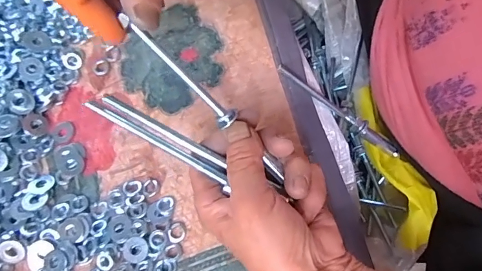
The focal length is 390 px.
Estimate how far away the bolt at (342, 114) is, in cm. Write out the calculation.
Opposite edges: (281, 65), (399, 157)
True size ≈ 13.9 cm
Apparent size = √((399 − 281)² + (157 − 65)²) = 150 px
Depth = focal length × true size / apparent size = 390 × 13.9 / 150 = 36.1 cm
